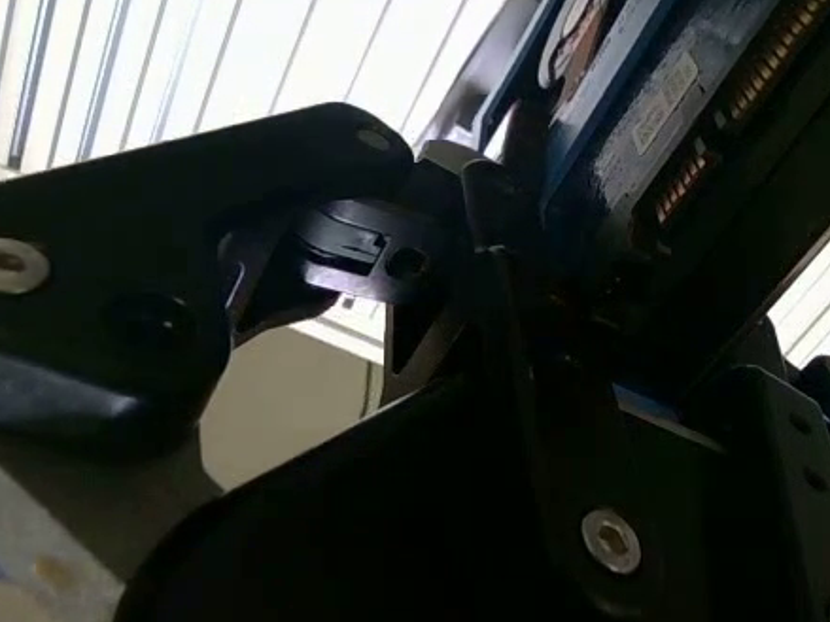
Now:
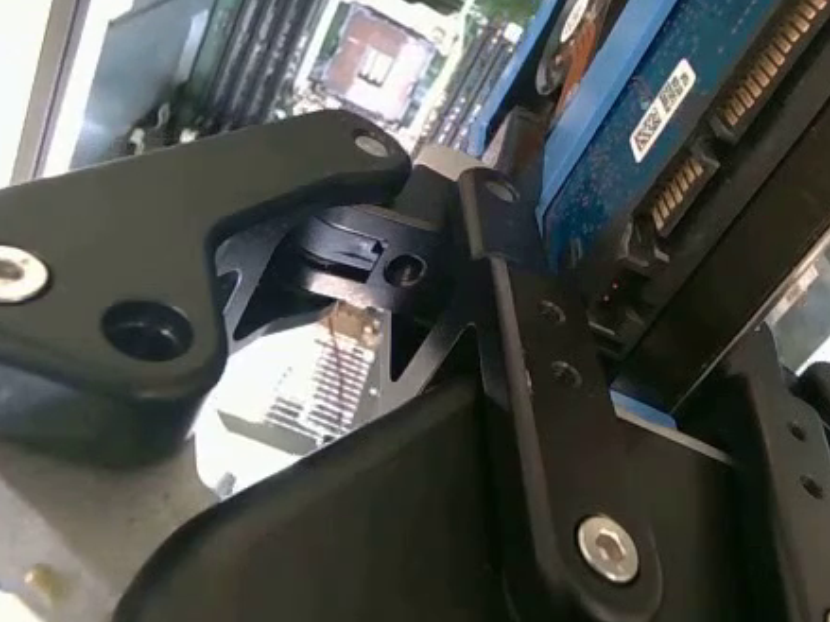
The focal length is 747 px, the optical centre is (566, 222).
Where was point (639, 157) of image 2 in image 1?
moved
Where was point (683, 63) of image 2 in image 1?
moved
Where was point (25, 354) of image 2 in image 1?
on the gripper
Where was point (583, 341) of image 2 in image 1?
on the gripper
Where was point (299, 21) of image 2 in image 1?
out of view
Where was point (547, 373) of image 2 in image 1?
on the gripper
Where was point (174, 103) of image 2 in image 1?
out of view
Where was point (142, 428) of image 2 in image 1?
on the gripper
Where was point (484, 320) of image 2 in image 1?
on the gripper
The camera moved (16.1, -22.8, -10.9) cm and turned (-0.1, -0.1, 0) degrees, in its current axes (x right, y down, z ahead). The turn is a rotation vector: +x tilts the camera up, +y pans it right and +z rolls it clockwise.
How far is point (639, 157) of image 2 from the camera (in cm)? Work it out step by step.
Match in image 1: it moved, so can't triangulate
Depth by eye ≈ 10.5 cm
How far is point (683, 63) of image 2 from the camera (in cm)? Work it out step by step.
Match in image 1: it moved, so can't triangulate
Depth by eye ≈ 10.3 cm
